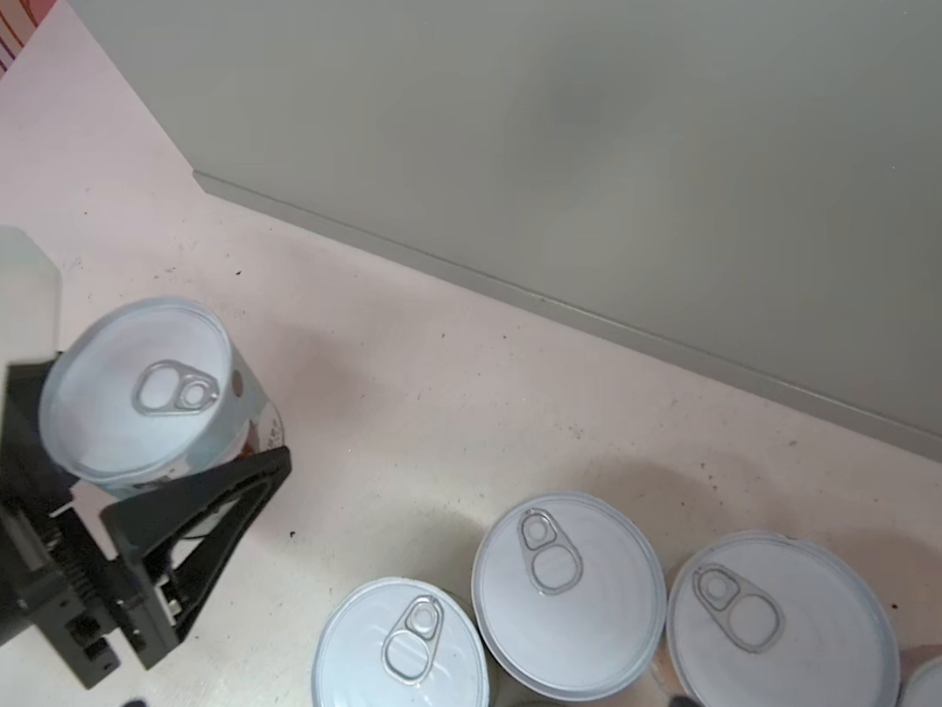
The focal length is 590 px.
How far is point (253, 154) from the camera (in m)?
0.347
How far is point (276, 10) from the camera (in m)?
0.231
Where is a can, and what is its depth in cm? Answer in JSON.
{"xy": [568, 578], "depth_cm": 23.8}
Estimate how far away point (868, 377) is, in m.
0.251
